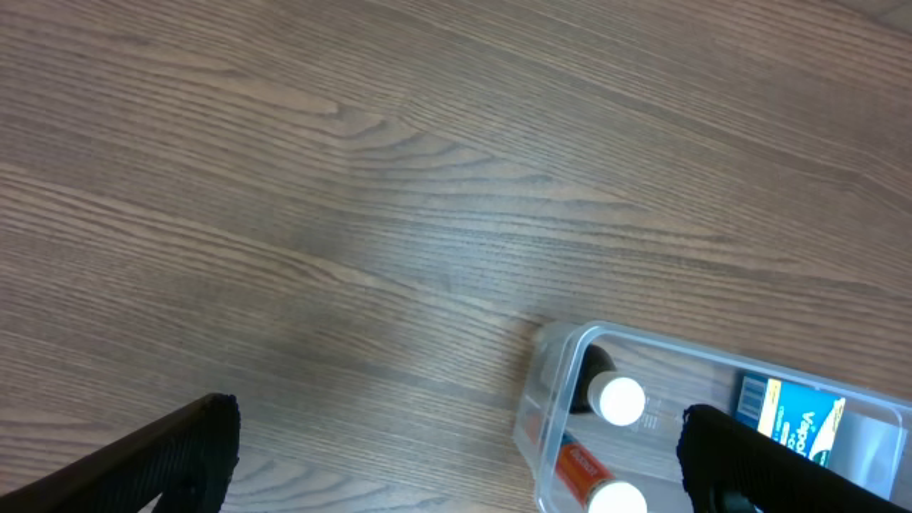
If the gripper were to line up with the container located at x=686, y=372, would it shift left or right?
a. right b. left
a
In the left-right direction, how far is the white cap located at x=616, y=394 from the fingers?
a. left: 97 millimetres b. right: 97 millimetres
b
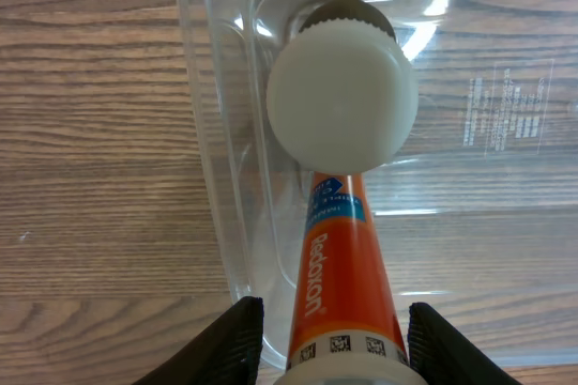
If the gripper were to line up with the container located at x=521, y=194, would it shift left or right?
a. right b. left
a
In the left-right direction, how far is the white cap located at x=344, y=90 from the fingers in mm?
Right: 3 millimetres.
